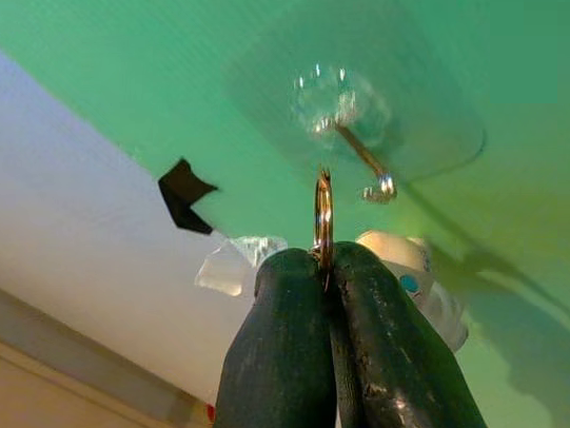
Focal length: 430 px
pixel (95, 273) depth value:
398 mm
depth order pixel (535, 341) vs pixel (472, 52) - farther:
pixel (535, 341)
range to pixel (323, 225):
104 mm
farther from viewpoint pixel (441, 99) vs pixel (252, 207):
pixel (252, 207)
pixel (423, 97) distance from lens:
99 mm
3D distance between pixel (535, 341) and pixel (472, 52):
120 mm
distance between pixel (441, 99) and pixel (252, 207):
91 mm
